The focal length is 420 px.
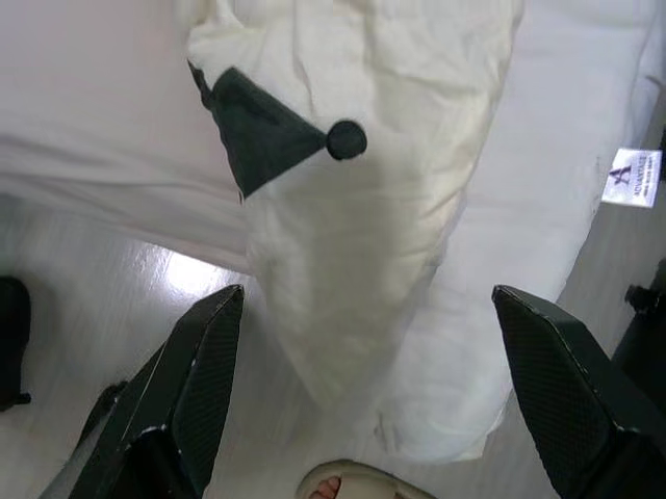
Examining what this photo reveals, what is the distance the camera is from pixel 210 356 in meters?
0.084

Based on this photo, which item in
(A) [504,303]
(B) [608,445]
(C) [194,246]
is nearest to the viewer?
(B) [608,445]

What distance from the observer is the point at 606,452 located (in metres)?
0.068

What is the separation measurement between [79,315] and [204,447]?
2.120 feet

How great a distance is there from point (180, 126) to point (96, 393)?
54.9 cm

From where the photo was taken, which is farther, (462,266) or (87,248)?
(87,248)

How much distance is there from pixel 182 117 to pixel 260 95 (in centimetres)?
7.5

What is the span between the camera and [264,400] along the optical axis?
2.100ft

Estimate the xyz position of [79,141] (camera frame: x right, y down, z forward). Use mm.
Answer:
(-152, -59, 248)

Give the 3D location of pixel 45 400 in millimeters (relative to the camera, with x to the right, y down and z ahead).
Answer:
(-424, 233, 607)

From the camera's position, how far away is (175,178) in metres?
0.260

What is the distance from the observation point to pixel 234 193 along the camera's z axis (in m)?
0.262

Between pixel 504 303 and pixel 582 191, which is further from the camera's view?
pixel 582 191

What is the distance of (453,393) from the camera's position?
0.281 m

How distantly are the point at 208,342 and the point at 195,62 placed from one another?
0.671 ft

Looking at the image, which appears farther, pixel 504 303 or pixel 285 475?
pixel 285 475

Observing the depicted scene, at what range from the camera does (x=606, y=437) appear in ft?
0.219

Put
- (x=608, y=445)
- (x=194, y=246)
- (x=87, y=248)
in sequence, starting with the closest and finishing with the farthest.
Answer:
(x=608, y=445) → (x=194, y=246) → (x=87, y=248)

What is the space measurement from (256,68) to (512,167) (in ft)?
0.563

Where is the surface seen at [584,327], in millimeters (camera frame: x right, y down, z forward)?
(51, 18, 85)

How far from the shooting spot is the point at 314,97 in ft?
0.753

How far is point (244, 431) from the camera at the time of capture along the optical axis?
646mm

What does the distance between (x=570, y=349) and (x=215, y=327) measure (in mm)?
71
